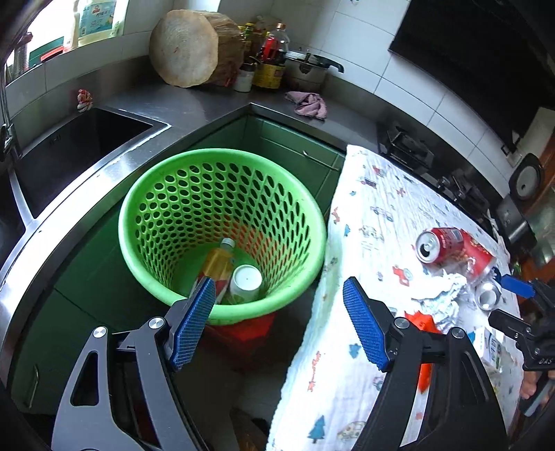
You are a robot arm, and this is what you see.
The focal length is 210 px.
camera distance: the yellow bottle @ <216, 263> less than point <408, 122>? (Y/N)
Y
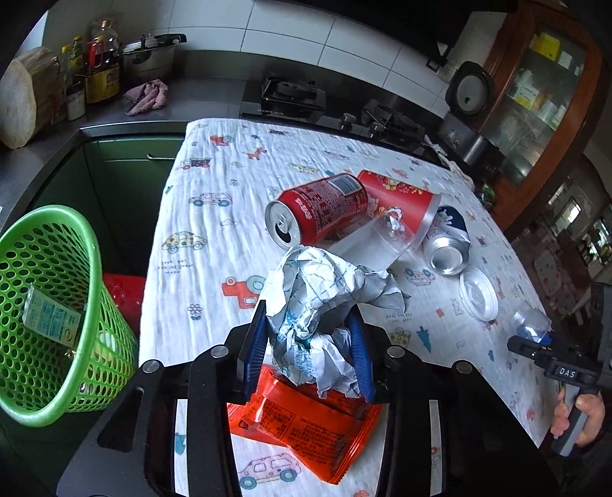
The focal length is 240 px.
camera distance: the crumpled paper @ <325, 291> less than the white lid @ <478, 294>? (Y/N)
Y
